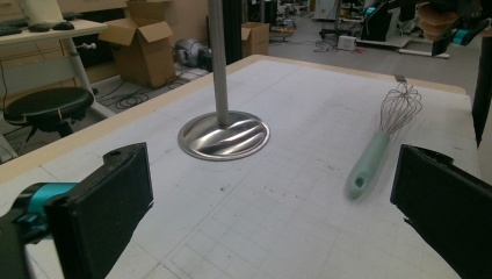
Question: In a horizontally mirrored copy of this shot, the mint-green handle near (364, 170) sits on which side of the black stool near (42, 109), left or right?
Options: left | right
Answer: left

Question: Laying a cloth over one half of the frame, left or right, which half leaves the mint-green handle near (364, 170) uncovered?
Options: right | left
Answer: left

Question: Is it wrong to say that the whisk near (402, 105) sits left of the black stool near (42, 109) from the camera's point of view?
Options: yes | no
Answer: yes

